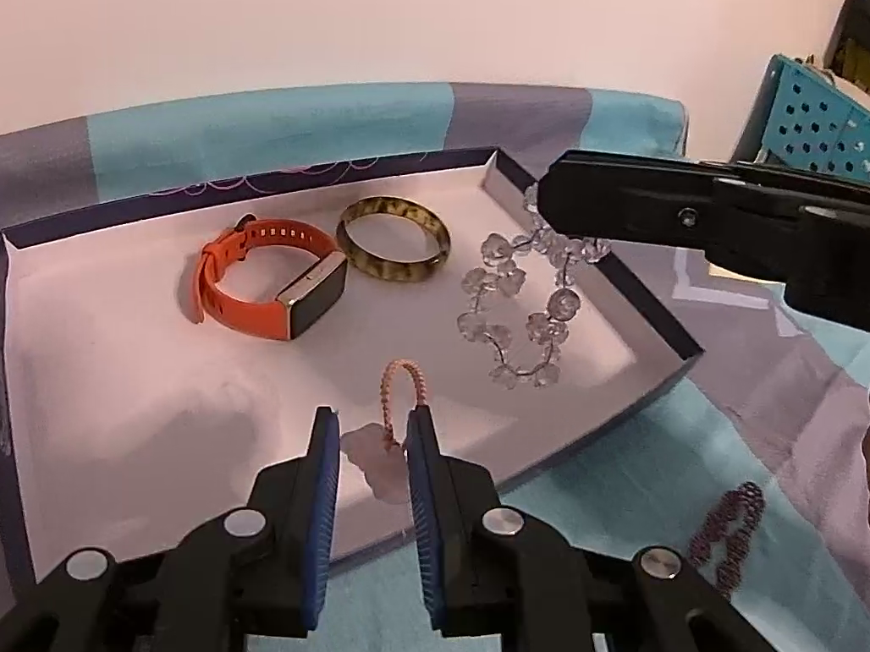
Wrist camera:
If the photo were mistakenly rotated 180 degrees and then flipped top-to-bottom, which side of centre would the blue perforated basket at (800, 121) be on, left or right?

Left

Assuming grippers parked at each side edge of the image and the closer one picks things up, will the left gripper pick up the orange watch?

Yes

